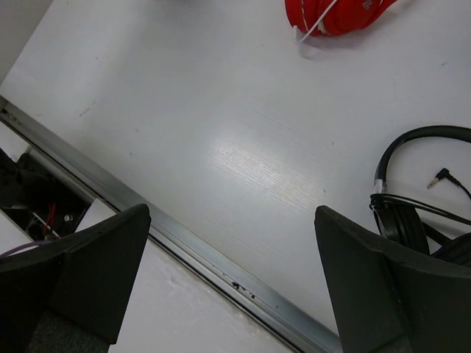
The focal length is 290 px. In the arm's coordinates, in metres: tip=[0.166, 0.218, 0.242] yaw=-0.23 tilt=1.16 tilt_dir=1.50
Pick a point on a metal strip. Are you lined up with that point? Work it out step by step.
Metal strip: pixel (291, 325)
Spot straight below the gripper: (301, 235)
Gap right in the image ≈ -0.016 m
Gap up in the image ≈ -0.103 m
Image right, in the arm's axes = (cos(yaw), sin(yaw)) = (cos(-0.23), sin(-0.23)) = (0.974, -0.228)
Image up, in the arm's axes = (-sin(yaw), cos(yaw)) = (0.228, 0.974)
Move = gap right · image right + gap up · image up = -0.016 · (0.974, -0.228) + (-0.103) · (0.228, 0.974) = (-0.039, -0.097) m
New position = tip + move = (0.166, 0.218) + (-0.039, -0.097) = (0.127, 0.121) m
Length of the move = √((-0.039)² + (-0.097)²) = 0.105 m
Lined up (within 0.02 m)? 0.105 ≥ 0.02, so no
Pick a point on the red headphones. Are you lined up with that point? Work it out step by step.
Red headphones: pixel (350, 15)
Spot straight below the gripper: (301, 235)
Gap right in the image ≈ 0.079 m
Gap up in the image ≈ 0.256 m
Image right, in the arm's axes = (cos(yaw), sin(yaw)) = (cos(-0.23), sin(-0.23)) = (0.974, -0.228)
Image up, in the arm's axes = (-sin(yaw), cos(yaw)) = (0.228, 0.974)
Move = gap right · image right + gap up · image up = 0.079 · (0.974, -0.228) + 0.256 · (0.228, 0.974) = (0.135, 0.231) m
New position = tip + move = (0.166, 0.218) + (0.135, 0.231) = (0.301, 0.449) m
Length of the move = √(0.135² + 0.231²) = 0.268 m
Lined up (within 0.02 m)? 0.268 ≥ 0.02, so no
